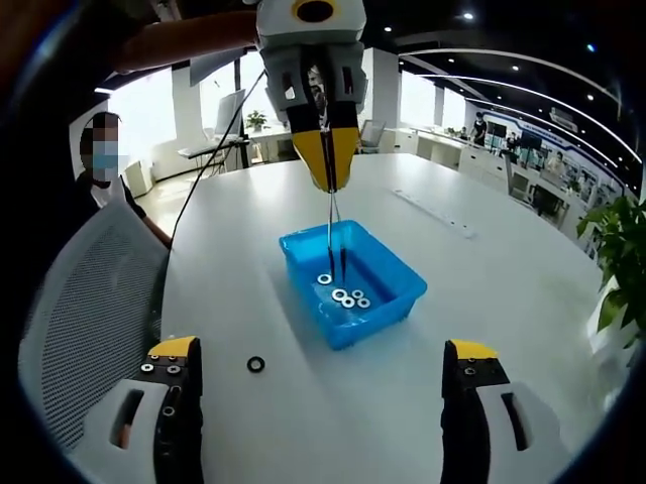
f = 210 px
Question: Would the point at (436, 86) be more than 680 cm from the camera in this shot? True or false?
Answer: False.

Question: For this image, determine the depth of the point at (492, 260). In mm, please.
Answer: Somewhere near 325 mm.

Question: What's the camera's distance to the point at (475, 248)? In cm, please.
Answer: 35.7 cm from the camera.

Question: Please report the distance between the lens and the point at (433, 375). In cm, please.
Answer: Roughly 17.4 cm from the viewpoint.

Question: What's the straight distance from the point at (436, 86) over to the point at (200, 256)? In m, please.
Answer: Roughly 6.468 m.

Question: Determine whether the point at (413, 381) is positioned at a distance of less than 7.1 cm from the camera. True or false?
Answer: False.

